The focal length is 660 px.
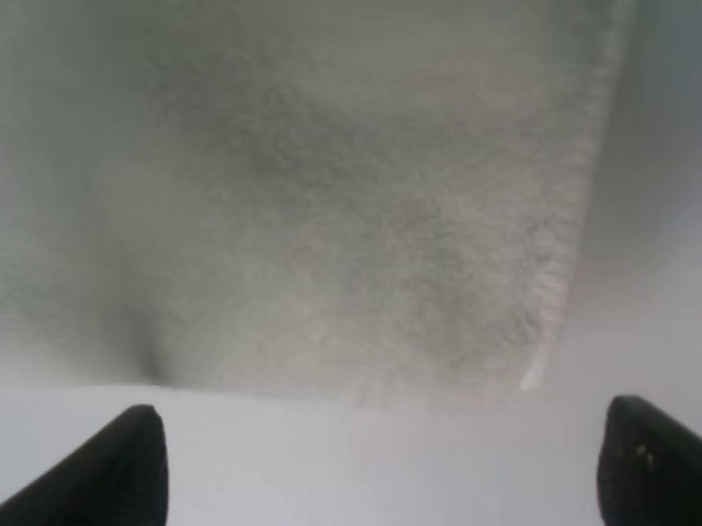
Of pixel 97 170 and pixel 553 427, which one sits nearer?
pixel 97 170

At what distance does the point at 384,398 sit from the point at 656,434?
5.5 cm

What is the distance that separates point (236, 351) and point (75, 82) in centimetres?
5.9

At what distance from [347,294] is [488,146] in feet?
0.131

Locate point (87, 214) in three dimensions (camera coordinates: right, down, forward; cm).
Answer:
(-5.0, -1.0, 12.5)

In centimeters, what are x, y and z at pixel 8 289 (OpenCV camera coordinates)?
(-6.6, 0.4, 12.6)

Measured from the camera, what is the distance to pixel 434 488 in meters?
0.151

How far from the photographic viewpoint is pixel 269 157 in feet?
0.406

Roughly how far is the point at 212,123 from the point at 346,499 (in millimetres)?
87

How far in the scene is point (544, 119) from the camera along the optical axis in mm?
125

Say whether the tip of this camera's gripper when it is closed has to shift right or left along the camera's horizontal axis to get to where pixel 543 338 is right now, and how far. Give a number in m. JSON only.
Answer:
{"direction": "right", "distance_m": 0.036}

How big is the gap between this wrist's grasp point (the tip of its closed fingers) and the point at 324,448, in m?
0.026

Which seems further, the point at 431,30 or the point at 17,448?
the point at 17,448

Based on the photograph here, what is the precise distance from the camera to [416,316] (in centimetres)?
13.6

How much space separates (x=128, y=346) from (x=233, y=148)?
0.046m

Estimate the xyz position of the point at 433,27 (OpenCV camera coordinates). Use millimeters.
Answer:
(14, -42, 119)

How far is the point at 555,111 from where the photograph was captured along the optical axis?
125 mm

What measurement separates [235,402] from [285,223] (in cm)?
4.1

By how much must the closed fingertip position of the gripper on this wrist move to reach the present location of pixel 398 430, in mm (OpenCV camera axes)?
(6, 5, 21)

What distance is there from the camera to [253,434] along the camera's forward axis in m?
0.143

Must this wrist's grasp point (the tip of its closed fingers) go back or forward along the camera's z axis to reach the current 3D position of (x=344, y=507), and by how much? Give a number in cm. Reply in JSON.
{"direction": "forward", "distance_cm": 2.7}

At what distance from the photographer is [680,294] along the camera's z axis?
138mm

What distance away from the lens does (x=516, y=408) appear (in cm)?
14.6

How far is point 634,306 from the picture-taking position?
0.139m

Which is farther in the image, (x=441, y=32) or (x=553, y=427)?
(x=553, y=427)
